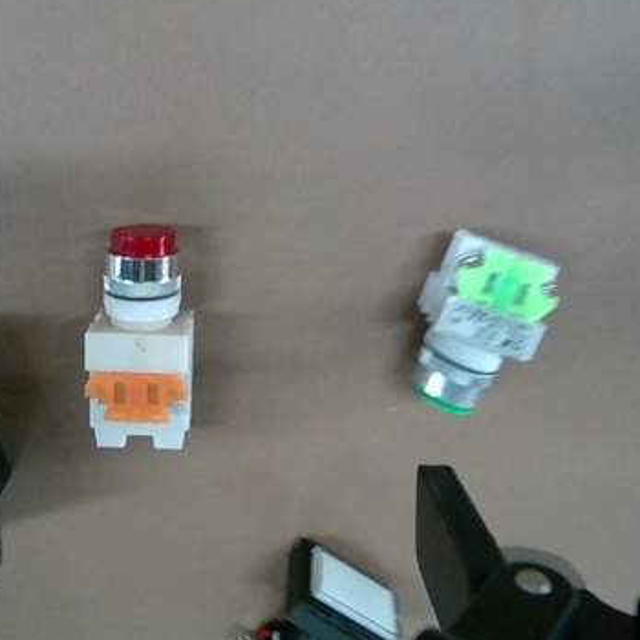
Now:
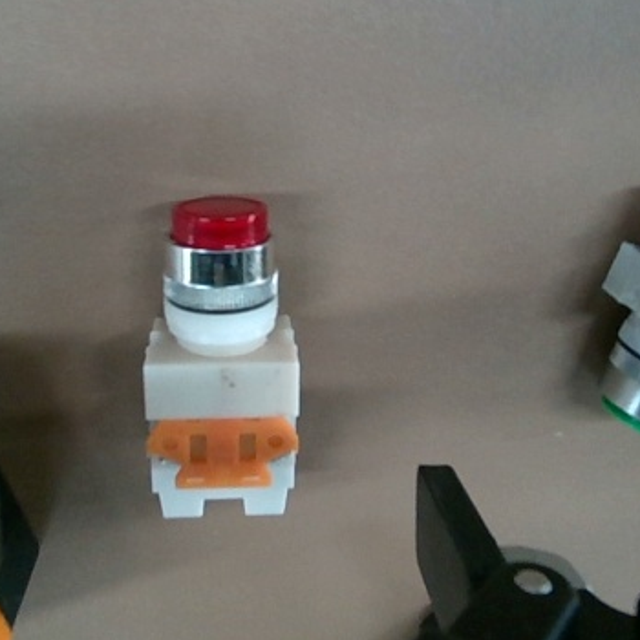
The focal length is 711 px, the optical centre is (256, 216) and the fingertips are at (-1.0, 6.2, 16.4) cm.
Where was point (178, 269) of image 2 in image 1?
[112, 270]
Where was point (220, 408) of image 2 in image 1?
[134, 365]
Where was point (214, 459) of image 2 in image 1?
[130, 401]
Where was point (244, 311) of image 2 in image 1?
[155, 300]
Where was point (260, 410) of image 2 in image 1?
[162, 368]
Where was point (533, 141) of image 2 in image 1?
[366, 197]
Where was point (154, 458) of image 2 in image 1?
[90, 399]
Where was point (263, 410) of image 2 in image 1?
[164, 368]
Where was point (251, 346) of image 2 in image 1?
[159, 325]
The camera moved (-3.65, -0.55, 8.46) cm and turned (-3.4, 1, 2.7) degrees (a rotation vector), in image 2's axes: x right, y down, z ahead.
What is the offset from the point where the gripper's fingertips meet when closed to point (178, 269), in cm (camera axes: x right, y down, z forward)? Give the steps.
In image 1: (112, 270)
Lens distortion: small
With the camera's turn undone = (112, 270) rotated by (3.4, -1, -2.7) degrees = (101, 235)
Shift in x = 101 - 178 = -77 px
Pixels from centre = 101 - 256 = -155 px
Depth = (focal length * move right - pixels from centre * move ahead) / shift = (711 * (-3.65) - (-155) * 8.46) / (-77) = (-2595.15 - (-1311.3)) / (-77) = -1283.85 / (-77) = 16.7 cm
Right of the camera = (x - centre x) * depth / focal length = (178 - 256) * 16.7 / 711 = -1.8 cm
Down from the camera = (y - centre y) * depth / focal length = (269 - 216) * 16.7 / 711 = 1.2 cm
Offset = (right, down, depth) - fingertips = (-1.8, 1.2, 16.7) - (-1.0, 6.2, 16.4) = (-0.8, -5.0, 0.3) cm
Between the fingers? no
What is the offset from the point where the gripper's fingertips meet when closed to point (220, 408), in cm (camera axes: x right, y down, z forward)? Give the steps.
In image 1: (134, 365)
Lens distortion: small
With the camera's turn undone = (134, 365) rotated by (3.4, -1, -2.7) degrees = (129, 328)
Shift in x = 129 - 220 = -91 px
Pixels from centre = 129 - 256 = -127 px
Depth = (focal length * move right - pixels from centre * move ahead) / shift = (711 * (-3.65) - (-127) * 8.46) / (-91) = (-2595.15 - (-1074.42)) / (-91) = -1520.73 / (-91) = 16.7 cm
Right of the camera = (x - centre x) * depth / focal length = (220 - 256) * 16.7 / 711 = -0.8 cm
Down from the camera = (y - centre y) * depth / focal length = (408 - 216) * 16.7 / 711 = 4.5 cm
Offset = (right, down, depth) - fingertips = (-0.8, 4.5, 16.7) - (-1.0, 6.2, 16.4) = (0.2, -1.7, 0.3) cm
Between the fingers? maybe
